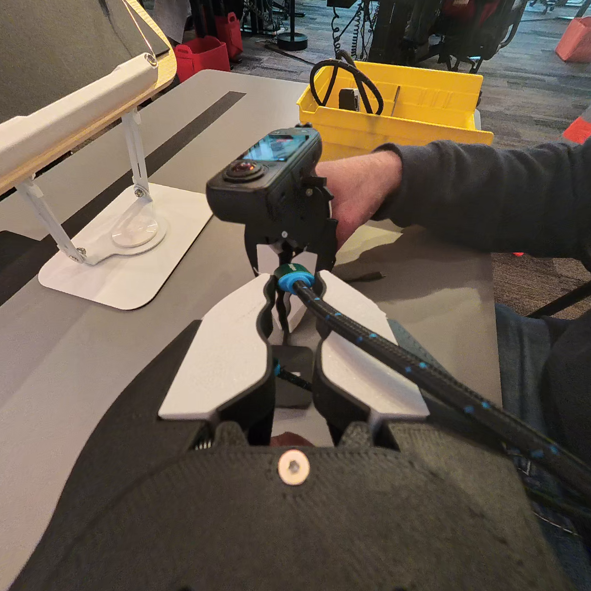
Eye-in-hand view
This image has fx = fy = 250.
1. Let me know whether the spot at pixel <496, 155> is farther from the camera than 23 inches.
No.
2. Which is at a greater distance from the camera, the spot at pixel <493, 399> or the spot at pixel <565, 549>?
The spot at pixel <493, 399>.
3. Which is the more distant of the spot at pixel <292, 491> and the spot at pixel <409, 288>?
The spot at pixel <409, 288>.
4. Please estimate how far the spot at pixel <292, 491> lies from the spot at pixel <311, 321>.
9.9 inches.
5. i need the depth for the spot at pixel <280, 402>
9.6 inches.
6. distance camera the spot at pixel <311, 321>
11.7 inches.
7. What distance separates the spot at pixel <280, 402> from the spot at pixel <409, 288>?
8.4 inches.
